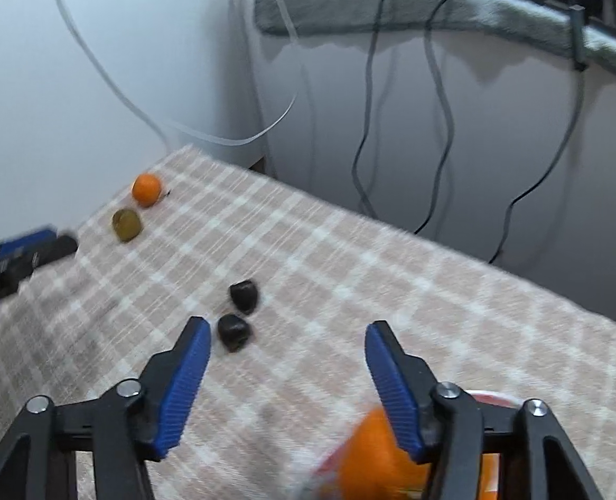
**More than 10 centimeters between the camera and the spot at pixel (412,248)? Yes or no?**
Yes

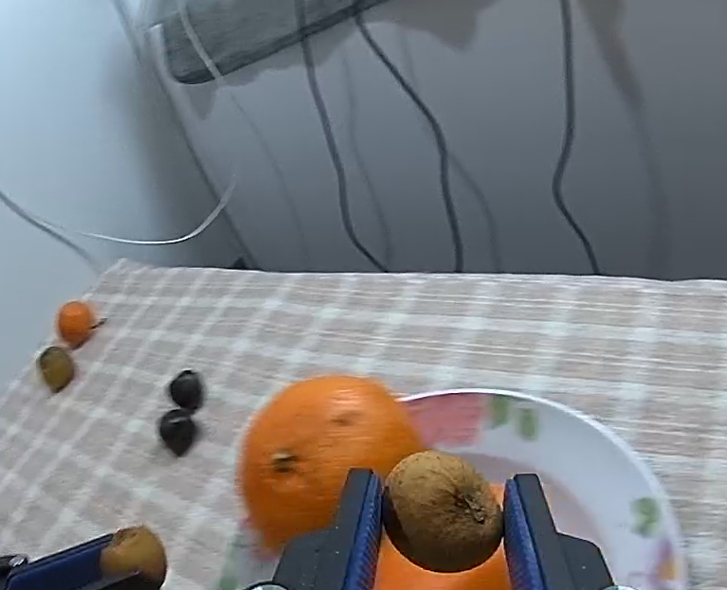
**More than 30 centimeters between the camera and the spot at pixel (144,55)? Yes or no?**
Yes

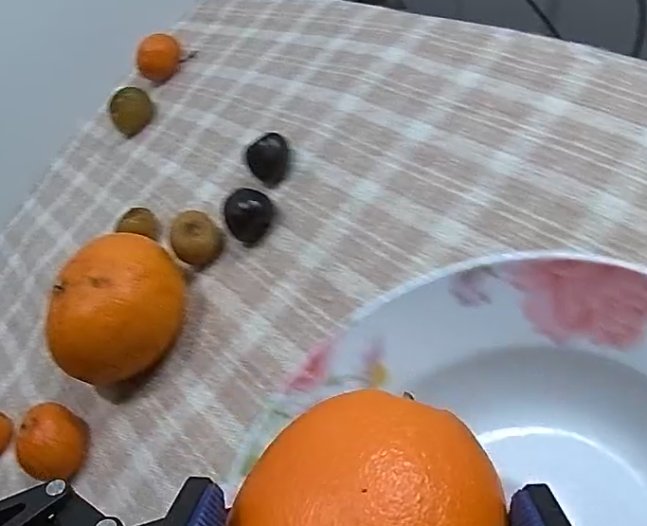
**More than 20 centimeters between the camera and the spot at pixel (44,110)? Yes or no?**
Yes

